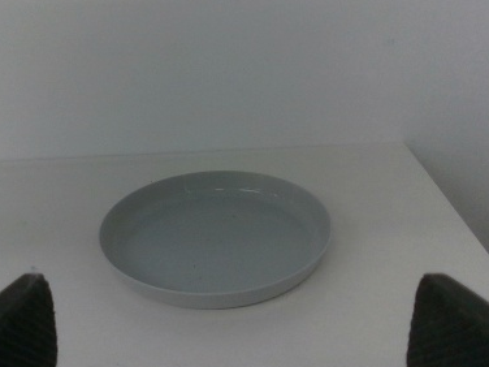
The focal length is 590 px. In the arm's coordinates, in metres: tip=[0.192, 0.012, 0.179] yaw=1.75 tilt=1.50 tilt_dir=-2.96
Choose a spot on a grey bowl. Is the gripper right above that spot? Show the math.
Grey bowl: pixel (215, 237)
Spot straight below the gripper: below the picture
Gap right in the picture ≈ -0.002 m
Gap up in the picture ≈ 0.325 m
Picture right, in the arm's axes = (cos(yaw), sin(yaw)) = (cos(1.75), sin(1.75)) = (-0.178, 0.984)
Picture up, in the arm's axes = (-sin(yaw), cos(yaw)) = (-0.984, -0.178)
Move = gap right × picture right + gap up × picture up = -0.002 × (-0.178, 0.984) + 0.325 × (-0.984, -0.178) = (-0.319, -0.060) m
Target = tip + move = (0.192, 0.012) + (-0.319, -0.060) = (-0.127, -0.048) m
Distance to move = √((-0.319)² + (-0.060)²) = 0.325 m
Lined up (within 0.02 m)? 0.325 ≥ 0.02, so no
